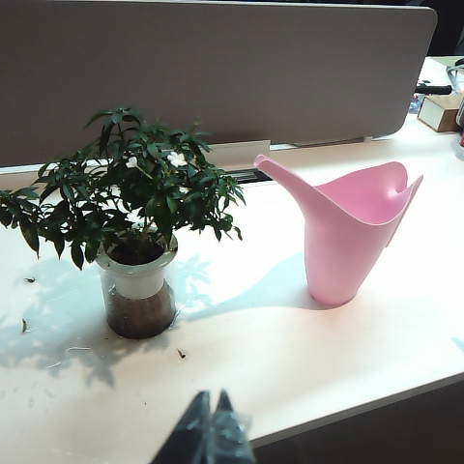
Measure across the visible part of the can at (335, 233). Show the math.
True size ≈ 21.9 cm
Opposite edges: (332, 308), (338, 178)
Size in pixels = sqrt((338 - 332)^2 + (308 - 178)^2) = 130 px
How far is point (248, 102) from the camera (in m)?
1.030
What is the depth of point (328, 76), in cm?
106.2
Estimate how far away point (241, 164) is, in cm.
109.0
